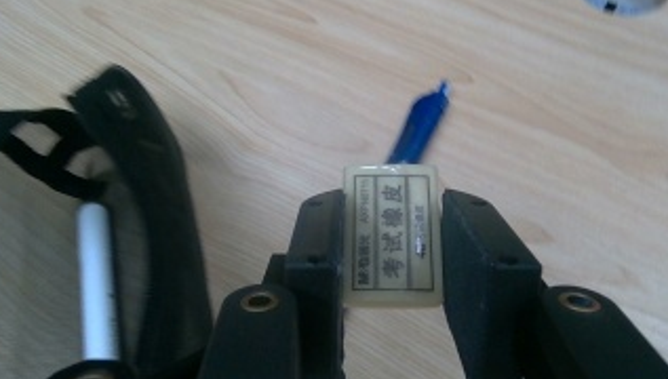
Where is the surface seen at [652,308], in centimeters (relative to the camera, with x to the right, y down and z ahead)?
(12.5, 4.7, 17.3)

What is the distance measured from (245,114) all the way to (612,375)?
0.22 m

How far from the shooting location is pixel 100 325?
0.19 metres

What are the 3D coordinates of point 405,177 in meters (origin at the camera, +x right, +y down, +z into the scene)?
(0.019, -0.003, 0.119)

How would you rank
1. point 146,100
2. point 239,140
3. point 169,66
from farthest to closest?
point 169,66
point 239,140
point 146,100

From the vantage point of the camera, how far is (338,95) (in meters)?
0.24

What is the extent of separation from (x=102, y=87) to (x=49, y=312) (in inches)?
4.09

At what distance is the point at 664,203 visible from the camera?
0.633ft

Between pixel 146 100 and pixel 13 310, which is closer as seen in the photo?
pixel 146 100

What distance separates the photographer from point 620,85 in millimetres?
224

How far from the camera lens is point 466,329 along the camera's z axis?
3.21 inches

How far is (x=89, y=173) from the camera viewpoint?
232mm

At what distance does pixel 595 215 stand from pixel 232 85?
0.19 metres

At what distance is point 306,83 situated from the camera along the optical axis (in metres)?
0.25

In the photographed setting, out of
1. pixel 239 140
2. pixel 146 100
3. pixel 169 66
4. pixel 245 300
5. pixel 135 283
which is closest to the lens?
pixel 245 300

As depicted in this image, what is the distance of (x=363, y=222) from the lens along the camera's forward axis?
11.1 cm

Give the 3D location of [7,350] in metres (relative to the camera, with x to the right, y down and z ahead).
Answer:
(-0.141, 0.070, 0.198)

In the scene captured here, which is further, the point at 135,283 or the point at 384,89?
the point at 384,89

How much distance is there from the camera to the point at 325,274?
0.246 ft

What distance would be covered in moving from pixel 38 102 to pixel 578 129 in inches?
11.43

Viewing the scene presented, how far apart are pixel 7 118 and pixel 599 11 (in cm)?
28.8

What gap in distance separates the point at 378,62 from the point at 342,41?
2.6 cm
